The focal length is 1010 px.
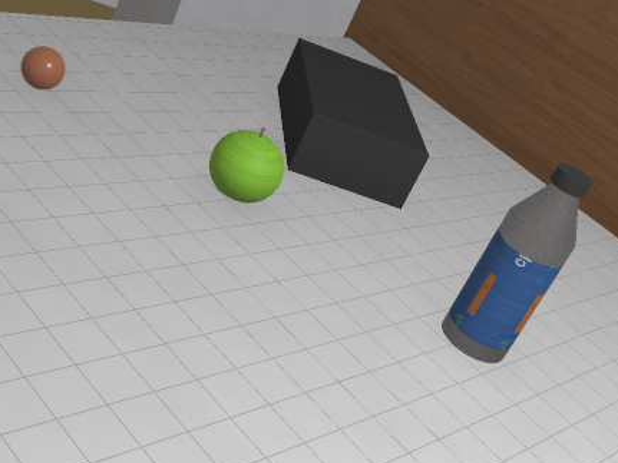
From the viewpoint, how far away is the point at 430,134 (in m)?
1.271

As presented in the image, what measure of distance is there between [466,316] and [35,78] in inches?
17.24

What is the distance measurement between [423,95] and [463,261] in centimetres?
45.0

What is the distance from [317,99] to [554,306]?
31.2 centimetres

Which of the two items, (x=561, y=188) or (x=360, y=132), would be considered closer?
(x=561, y=188)

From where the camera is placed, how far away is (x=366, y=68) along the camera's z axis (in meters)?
1.163

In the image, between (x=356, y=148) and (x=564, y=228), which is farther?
(x=356, y=148)

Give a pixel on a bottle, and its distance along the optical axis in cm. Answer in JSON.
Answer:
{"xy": [516, 268], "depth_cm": 80.8}

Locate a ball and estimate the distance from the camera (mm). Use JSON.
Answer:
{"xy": [43, 68], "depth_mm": 905}

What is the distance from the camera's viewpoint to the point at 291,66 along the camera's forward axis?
1.143 m

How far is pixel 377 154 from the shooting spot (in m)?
1.004

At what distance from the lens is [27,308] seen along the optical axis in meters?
0.663

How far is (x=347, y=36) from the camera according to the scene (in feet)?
4.847

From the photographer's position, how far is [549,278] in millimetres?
816

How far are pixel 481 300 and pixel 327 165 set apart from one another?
247mm

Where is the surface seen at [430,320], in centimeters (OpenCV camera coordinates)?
(10.5, 7.7, 87.2)

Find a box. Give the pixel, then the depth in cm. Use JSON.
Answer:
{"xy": [349, 125], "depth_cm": 98.8}

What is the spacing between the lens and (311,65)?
1092mm

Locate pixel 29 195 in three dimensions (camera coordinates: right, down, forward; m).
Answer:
(-0.215, -0.028, 0.775)
